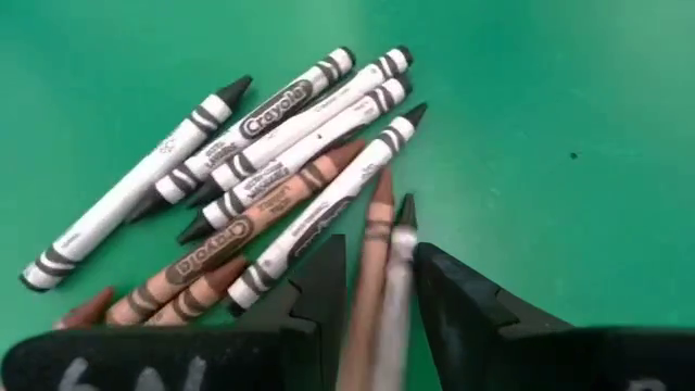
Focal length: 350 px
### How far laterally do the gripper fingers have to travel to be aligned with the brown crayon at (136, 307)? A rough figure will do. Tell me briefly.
Around 3 inches to the left.

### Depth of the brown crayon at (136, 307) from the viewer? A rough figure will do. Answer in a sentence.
Its depth is about 4 inches.

